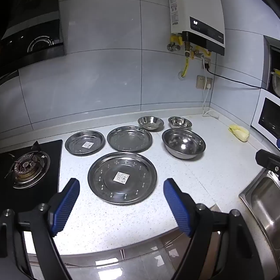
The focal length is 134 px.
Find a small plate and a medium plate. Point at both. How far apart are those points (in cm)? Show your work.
Small plate: pixel (84, 145), depth ≈ 55.2 cm
Medium plate: pixel (129, 138), depth ≈ 58.5 cm
Offset in the image plane ≈ 19.2 cm
Depth offset = 58.5 - 55.2 = 3.3 cm
Straight-line distance = √(offset in the image plane² + depth offset²) = √(19.2² + 3.3²) = 19.5 cm
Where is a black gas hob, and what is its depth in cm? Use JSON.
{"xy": [21, 171], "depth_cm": 38.1}
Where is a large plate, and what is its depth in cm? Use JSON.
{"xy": [122, 178], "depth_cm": 40.5}
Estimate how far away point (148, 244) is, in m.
0.77
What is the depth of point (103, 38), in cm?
44.8
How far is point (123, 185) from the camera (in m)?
0.38
